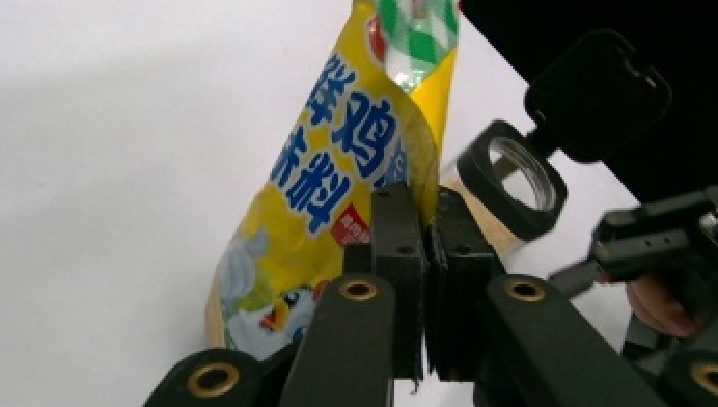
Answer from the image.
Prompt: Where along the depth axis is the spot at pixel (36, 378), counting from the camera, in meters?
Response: Its depth is about 0.182m.

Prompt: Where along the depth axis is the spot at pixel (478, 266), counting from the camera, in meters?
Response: Its depth is about 0.080m.

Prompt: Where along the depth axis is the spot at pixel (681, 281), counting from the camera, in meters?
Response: Its depth is about 0.239m.

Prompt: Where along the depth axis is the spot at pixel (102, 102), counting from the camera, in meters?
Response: Its depth is about 0.262m.

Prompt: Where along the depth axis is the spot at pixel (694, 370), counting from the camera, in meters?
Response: Its depth is about 0.056m.

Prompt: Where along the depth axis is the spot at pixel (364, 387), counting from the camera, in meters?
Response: Its depth is about 0.054m.

